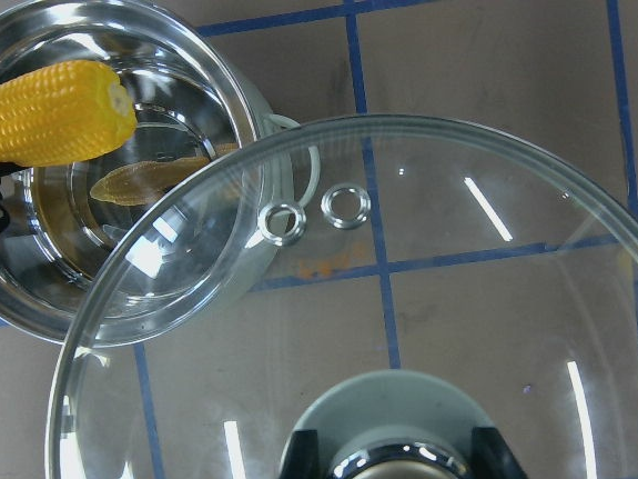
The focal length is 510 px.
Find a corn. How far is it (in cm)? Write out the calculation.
Location: (66, 113)
Edges: (52, 66), (71, 161)
Size in pixels = sqrt((71 - 52)^2 + (161 - 66)^2) = 97 px
Actual size: about 5.7 cm
Distance from the camera = focal length * actual size / size in pixels = 510 * 5.7 / 97 = 30.0 cm
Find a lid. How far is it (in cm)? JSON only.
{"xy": [453, 255], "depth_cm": 46.7}
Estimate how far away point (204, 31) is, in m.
0.463
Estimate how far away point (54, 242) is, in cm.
42.2
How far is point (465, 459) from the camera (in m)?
0.143
